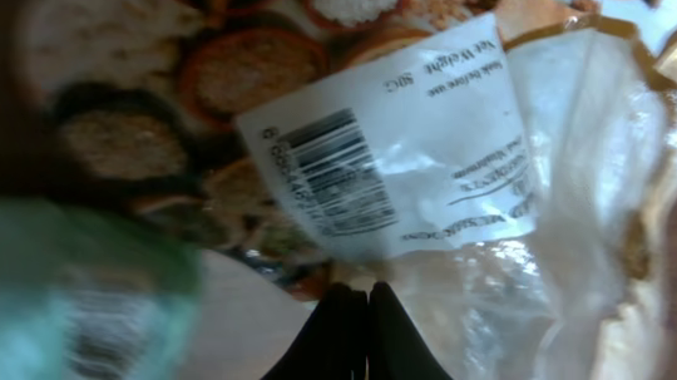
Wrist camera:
If this photo were flipped top-to-bottom, would the barcode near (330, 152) appear to the right or left of the teal packet near (82, 285)?
right
Does a tool sliding straight from the barcode to the teal packet near (82, 285) move toward the image's left edge?
yes
Trimming the image from the bottom edge upward, which of the teal packet near (82, 285) or the barcode stays visible longer?
the barcode
